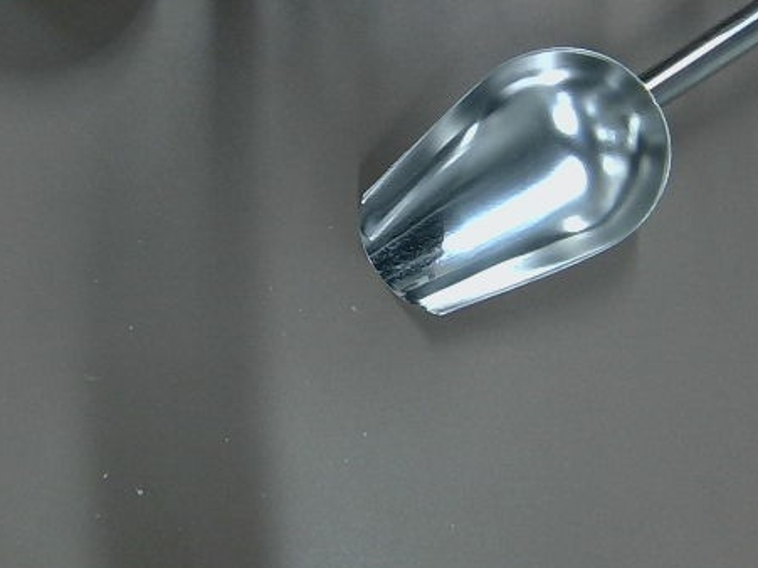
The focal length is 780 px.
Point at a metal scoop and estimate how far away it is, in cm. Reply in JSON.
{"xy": [542, 170], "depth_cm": 37.3}
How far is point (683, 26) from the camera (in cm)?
40.0
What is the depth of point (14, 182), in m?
0.413
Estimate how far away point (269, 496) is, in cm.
39.2
